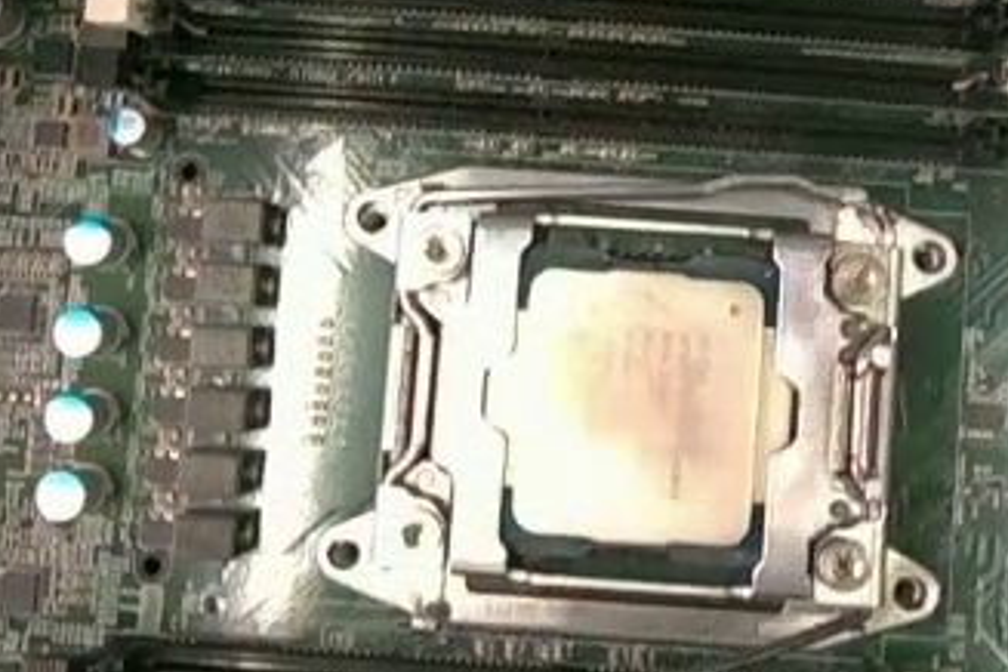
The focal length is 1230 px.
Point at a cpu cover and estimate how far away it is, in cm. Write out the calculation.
Position in the image: (454, 414)
Endpoints: (389, 391), (891, 418)
Apparent size = √((891 − 389)² + (418 − 391)²) = 503 px
Actual size ≈ 8.2 cm
Depth = focal length × actual size ÷ apparent size = 1230 × 8.2 ÷ 503 = 20.1 cm
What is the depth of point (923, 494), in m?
0.20
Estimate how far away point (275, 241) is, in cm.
20.6
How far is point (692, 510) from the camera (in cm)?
19.6
